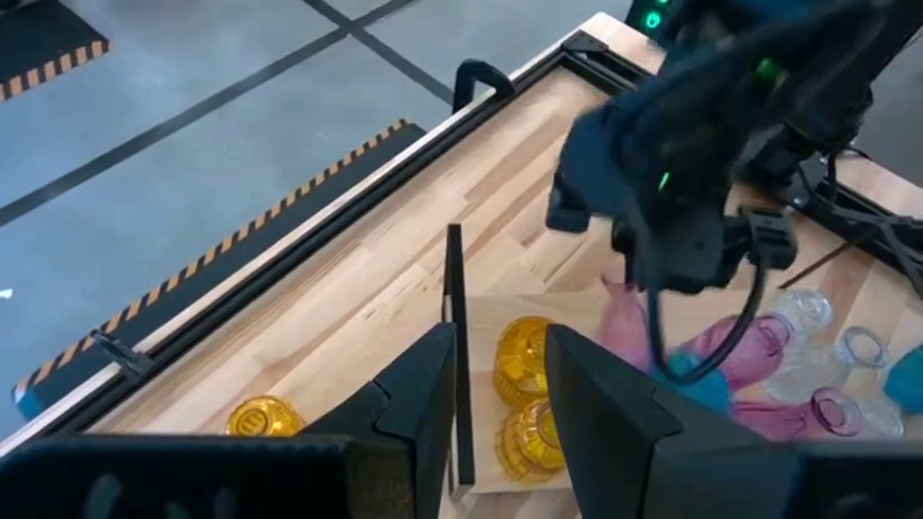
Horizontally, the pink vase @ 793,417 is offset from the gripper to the right.
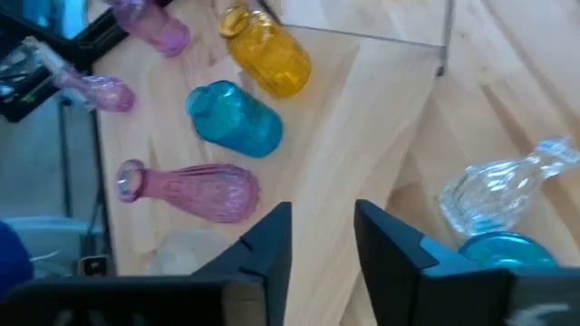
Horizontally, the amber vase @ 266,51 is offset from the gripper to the left.
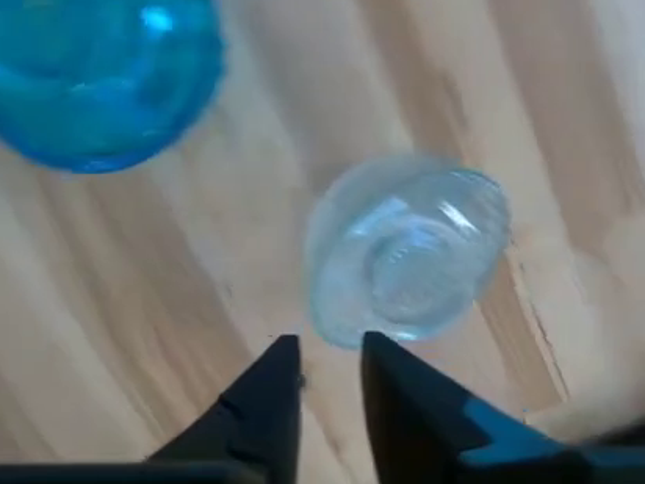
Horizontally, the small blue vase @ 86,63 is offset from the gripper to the left.
